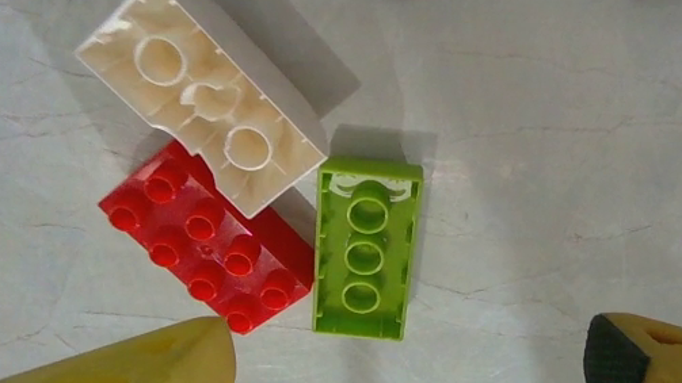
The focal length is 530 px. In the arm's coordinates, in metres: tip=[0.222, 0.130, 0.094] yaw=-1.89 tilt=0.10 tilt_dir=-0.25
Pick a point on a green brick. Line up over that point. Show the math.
Green brick: pixel (369, 245)
Where the gripper would land: (410, 173)
Gap right in the picture ≈ -0.013 m
Gap up in the picture ≈ -0.027 m
Picture right, in the arm's axes = (cos(yaw), sin(yaw)) = (cos(-1.89), sin(-1.89)) = (-0.314, -0.949)
Picture up, in the arm's axes = (-sin(yaw), cos(yaw)) = (0.949, -0.314)
Move = gap right × picture right + gap up × picture up = -0.013 × (-0.314, -0.949) + (-0.027) × (0.949, -0.314) = (-0.022, 0.021) m
Target = tip + move = (0.222, 0.130) + (-0.022, 0.021) = (0.200, 0.151) m
Distance to move = √((-0.022)² + 0.021²) = 0.030 m
Already lined up (within 0.02 m)? 0.030 ≥ 0.02, so no
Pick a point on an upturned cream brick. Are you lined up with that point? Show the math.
Upturned cream brick: pixel (212, 95)
Where the gripper would land: (410, 173)
Gap right in the picture ≈ -0.053 m
Gap up in the picture ≈ 0.028 m
Picture right, in the arm's axes = (cos(yaw), sin(yaw)) = (cos(-1.89), sin(-1.89)) = (-0.314, -0.949)
Picture up, in the arm's axes = (-sin(yaw), cos(yaw)) = (0.949, -0.314)
Move = gap right × picture right + gap up × picture up = -0.053 × (-0.314, -0.949) + 0.028 × (0.949, -0.314) = (0.043, 0.042) m
Target = tip + move = (0.222, 0.130) + (0.043, 0.042) = (0.265, 0.172) m
Distance to move = √(0.043² + 0.042²) = 0.060 m
Lined up (within 0.02 m)? 0.060 ≥ 0.02, so no
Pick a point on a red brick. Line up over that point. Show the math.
Red brick: pixel (208, 251)
Where the gripper would land: (410, 173)
Gap right in the picture ≈ -0.063 m
Gap up in the picture ≈ -0.023 m
Picture right, in the arm's axes = (cos(yaw), sin(yaw)) = (cos(-1.89), sin(-1.89)) = (-0.314, -0.949)
Picture up, in the arm's axes = (-sin(yaw), cos(yaw)) = (0.949, -0.314)
Move = gap right × picture right + gap up × picture up = -0.063 × (-0.314, -0.949) + (-0.023) × (0.949, -0.314) = (-0.002, 0.067) m
Target = tip + move = (0.222, 0.130) + (-0.002, 0.067) = (0.220, 0.197) m
Distance to move = √((-0.002)² + 0.067²) = 0.067 m
Already lined up (within 0.02 m)? 0.067 ≥ 0.02, so no
